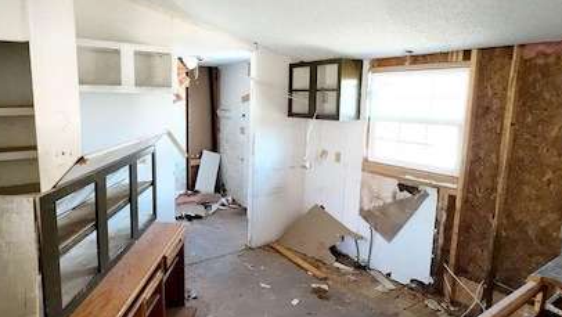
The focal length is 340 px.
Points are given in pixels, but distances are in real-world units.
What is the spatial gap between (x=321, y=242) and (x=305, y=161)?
3.17ft

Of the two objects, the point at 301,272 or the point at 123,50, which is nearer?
the point at 123,50

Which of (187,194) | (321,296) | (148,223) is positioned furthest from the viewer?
(187,194)

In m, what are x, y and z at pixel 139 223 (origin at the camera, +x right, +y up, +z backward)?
(-1.00, -0.45, -2.25)

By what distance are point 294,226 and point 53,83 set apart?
314cm

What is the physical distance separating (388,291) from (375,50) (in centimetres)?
218

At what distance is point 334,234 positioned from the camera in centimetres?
387

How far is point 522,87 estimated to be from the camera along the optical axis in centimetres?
273

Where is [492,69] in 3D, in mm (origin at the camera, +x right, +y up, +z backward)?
(1560, 680, -2843)

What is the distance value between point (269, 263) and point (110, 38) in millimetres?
2669

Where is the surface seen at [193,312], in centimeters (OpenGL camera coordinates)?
(-70, -119, -258)

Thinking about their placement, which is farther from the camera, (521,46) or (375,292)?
(375,292)

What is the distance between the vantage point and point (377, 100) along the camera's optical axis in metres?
3.55

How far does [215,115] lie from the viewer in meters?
5.89

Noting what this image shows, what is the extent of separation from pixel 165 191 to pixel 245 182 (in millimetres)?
2128

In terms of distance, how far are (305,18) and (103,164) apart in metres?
1.77

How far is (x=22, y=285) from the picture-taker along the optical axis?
108cm

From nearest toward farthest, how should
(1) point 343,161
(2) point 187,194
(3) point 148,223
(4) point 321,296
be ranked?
1. (3) point 148,223
2. (4) point 321,296
3. (1) point 343,161
4. (2) point 187,194

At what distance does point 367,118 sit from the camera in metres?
3.61

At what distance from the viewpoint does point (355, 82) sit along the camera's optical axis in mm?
3517

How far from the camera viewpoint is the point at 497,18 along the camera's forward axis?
2163 millimetres

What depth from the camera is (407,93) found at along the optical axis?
3361 mm

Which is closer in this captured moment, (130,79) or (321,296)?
(130,79)
